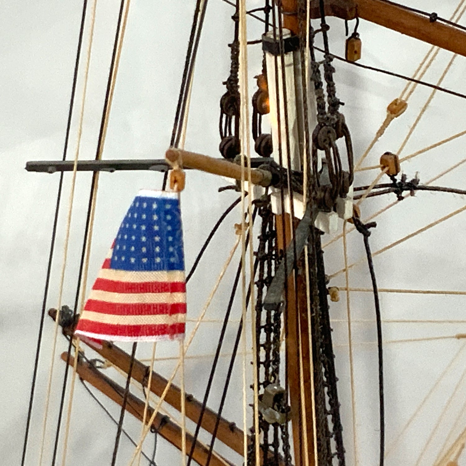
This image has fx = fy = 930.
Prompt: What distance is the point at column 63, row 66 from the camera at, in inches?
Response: 11.4

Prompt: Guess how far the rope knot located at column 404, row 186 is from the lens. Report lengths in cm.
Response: 23.5

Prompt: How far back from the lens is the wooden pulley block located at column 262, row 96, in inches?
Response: 9.0

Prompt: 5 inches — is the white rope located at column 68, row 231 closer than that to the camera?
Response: no

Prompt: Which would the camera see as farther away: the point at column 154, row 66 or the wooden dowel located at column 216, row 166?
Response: point at column 154, row 66

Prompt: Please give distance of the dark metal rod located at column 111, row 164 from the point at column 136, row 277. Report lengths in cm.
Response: 3.0

